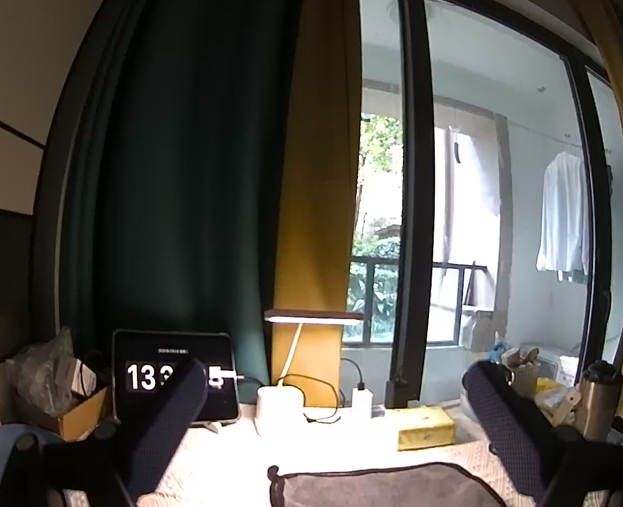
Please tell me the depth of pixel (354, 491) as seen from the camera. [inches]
14.6
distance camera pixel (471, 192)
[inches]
60.1
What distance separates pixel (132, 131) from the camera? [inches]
23.1
